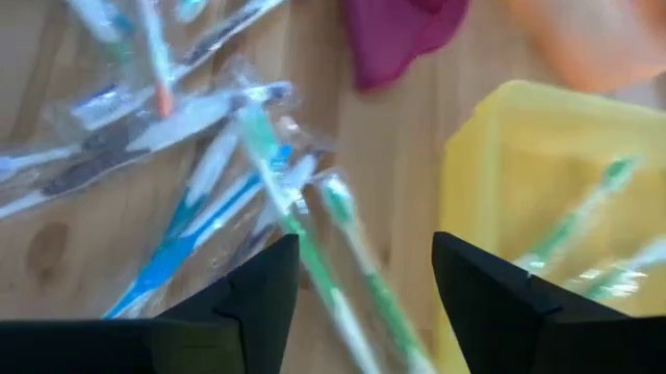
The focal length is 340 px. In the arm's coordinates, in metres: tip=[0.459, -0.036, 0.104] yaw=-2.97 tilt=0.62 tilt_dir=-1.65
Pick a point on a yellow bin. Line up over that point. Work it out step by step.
Yellow bin: pixel (542, 138)
Going straight down, the gripper lands at: (326, 254)
Error right in the image ≈ 0.152 m
Error up in the image ≈ 0.083 m
Image right, in the arm's axes = (cos(yaw), sin(yaw)) = (cos(-2.97), sin(-2.97)) = (-0.985, -0.171)
Image up, in the arm's axes = (-sin(yaw), cos(yaw)) = (0.171, -0.985)
Move = error right * image right + error up * image up = 0.152 * (-0.985, -0.171) + 0.083 * (0.171, -0.985) = (-0.136, -0.108) m
New position = tip + move = (0.459, -0.036) + (-0.136, -0.108) = (0.323, -0.144) m
Length of the move = sqrt((-0.136)^2 + (-0.108)^2) = 0.174 m
Lined up before moving (within 0.02 m)? 0.174 >= 0.02, so no
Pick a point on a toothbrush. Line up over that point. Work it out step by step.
Toothbrush: pixel (336, 195)
Going straight down, the gripper lands at: (326, 254)
Error right in the image ≈ 0.003 m
Error up in the image ≈ 0.035 m
Image right, in the arm's axes = (cos(yaw), sin(yaw)) = (cos(-2.97), sin(-2.97)) = (-0.985, -0.171)
Image up, in the arm's axes = (-sin(yaw), cos(yaw)) = (0.171, -0.985)
Move = error right * image right + error up * image up = 0.003 * (-0.985, -0.171) + 0.035 * (0.171, -0.985) = (0.003, -0.035) m
New position = tip + move = (0.459, -0.036) + (0.003, -0.035) = (0.462, -0.071) m
Length of the move = sqrt(0.003^2 + (-0.035)^2) = 0.035 m
Lined up before moving (within 0.02 m)? 0.035 >= 0.02, so no
